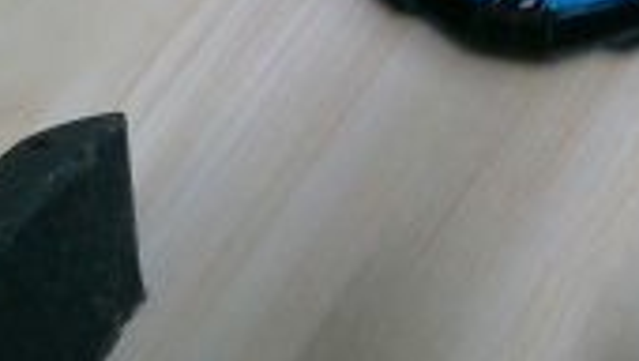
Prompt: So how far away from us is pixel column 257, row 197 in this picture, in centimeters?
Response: ~14.2 cm.

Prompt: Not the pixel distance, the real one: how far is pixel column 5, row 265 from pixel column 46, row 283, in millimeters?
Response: ~8 mm.

